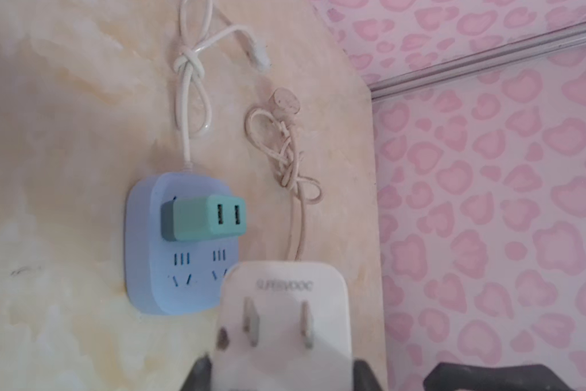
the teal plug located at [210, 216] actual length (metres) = 0.055
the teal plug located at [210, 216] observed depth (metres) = 0.248
